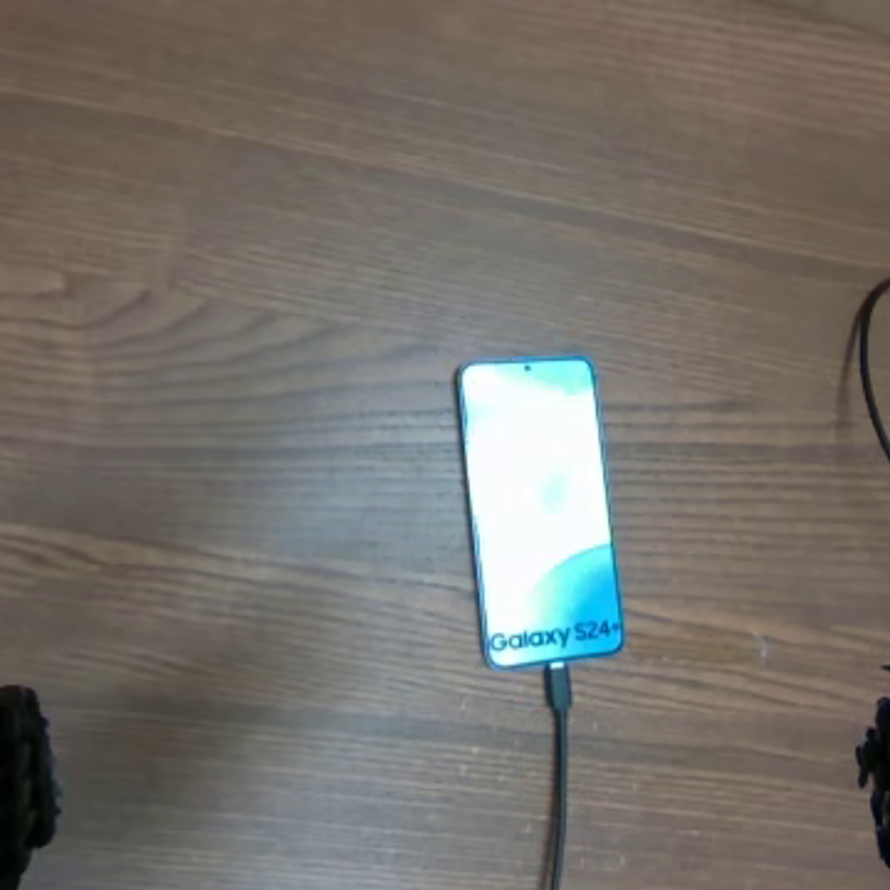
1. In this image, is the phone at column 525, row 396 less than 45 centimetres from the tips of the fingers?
yes
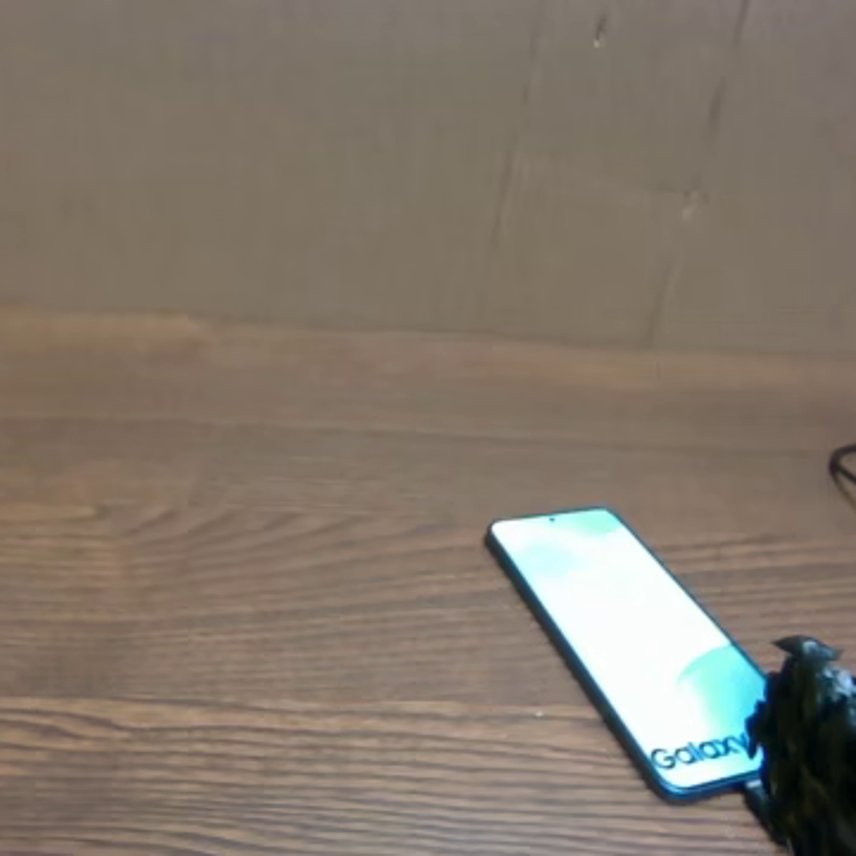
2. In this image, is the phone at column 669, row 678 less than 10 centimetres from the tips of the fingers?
no
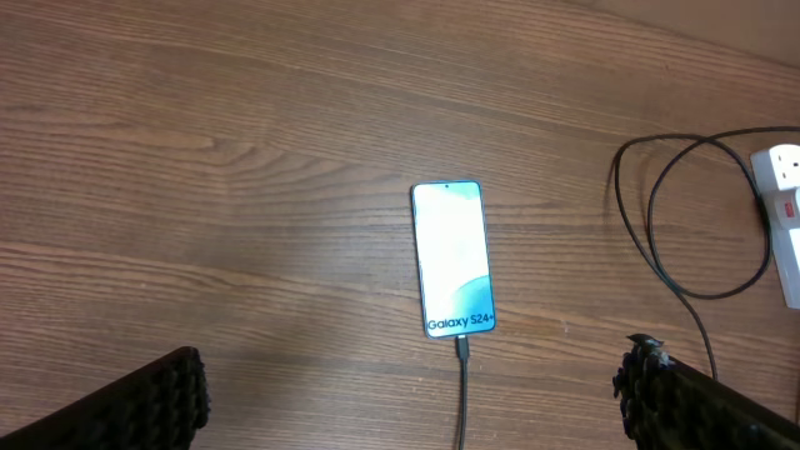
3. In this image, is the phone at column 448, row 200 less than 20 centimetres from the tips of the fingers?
no
